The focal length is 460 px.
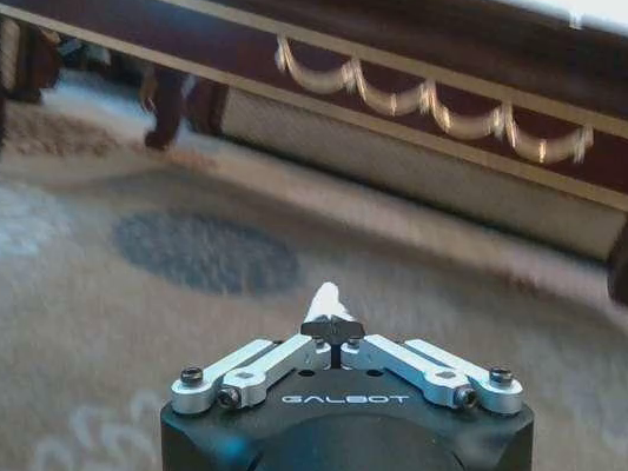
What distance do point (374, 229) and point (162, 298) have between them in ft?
2.638

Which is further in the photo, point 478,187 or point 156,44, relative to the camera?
point 478,187

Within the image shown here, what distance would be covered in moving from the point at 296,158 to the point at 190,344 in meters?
1.444

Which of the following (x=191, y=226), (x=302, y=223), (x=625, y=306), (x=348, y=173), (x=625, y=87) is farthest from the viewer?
(x=348, y=173)

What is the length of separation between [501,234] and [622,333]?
77.2 cm

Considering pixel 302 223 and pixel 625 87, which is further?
pixel 302 223

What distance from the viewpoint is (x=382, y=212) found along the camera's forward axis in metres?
1.590

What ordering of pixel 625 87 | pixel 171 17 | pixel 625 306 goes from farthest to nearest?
pixel 625 306 → pixel 171 17 → pixel 625 87

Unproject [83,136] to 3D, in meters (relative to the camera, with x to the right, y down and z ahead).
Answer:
(-0.705, -0.305, 1.381)

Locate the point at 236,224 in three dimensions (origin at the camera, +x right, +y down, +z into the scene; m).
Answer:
(-0.178, -0.026, 1.055)

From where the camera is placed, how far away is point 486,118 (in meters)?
0.644

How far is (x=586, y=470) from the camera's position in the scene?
0.579 metres

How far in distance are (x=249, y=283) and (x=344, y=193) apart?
3.176 feet

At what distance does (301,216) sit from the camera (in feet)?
4.166

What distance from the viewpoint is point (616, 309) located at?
4.342ft

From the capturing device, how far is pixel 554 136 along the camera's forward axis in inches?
24.90

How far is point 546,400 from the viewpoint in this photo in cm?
71.0

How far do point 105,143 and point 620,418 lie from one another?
1412 millimetres

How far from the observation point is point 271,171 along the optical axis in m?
1.699

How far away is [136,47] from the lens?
2.336 ft

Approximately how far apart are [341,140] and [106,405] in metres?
1.595

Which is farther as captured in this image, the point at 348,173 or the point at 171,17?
the point at 348,173

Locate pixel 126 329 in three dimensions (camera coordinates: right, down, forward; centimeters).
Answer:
(-23.3, 11.6, 57.0)
